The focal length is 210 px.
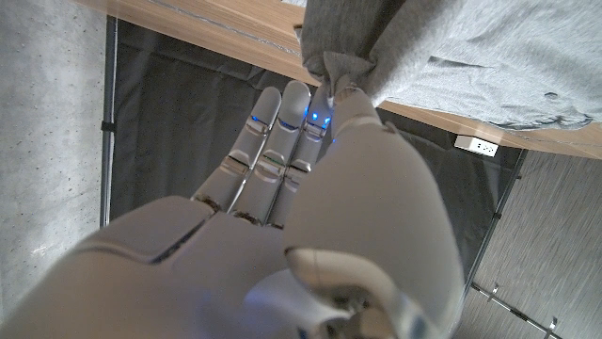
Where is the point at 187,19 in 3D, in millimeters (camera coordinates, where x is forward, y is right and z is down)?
(403, -212, -278)

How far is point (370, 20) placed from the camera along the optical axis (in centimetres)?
12.5

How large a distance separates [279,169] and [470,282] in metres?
1.40

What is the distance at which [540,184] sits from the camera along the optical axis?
1451 mm

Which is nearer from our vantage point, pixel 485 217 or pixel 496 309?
pixel 485 217

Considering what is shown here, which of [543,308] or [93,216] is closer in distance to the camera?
[93,216]

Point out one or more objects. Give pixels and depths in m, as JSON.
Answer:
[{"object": "cloth", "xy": [343, 65], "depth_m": 0.121}, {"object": "small white power strip", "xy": [474, 146], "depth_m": 0.812}]

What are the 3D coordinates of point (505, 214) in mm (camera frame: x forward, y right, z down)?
(1565, 1566, 274)

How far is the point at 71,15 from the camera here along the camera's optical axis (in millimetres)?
523

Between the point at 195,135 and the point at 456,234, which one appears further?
the point at 456,234

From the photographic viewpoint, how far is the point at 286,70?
58.0cm

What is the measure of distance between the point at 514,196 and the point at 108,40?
2383 mm

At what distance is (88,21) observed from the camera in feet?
1.82

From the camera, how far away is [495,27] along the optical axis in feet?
0.62

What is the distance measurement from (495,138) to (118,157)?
4.042 feet

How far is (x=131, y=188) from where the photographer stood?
66.2 centimetres

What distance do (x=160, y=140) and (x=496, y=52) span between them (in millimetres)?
766

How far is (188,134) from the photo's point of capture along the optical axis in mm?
659
